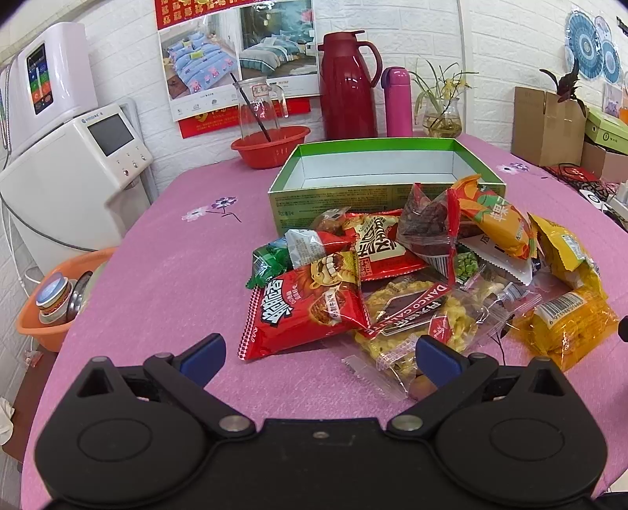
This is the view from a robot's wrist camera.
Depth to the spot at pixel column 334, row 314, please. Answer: 8.1 inches
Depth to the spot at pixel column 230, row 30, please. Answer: 20.6 inches
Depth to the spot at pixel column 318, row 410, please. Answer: 7.4 inches
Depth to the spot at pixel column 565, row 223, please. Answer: 12.8 inches
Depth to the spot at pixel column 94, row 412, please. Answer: 1.9 inches
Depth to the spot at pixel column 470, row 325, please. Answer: 7.8 inches
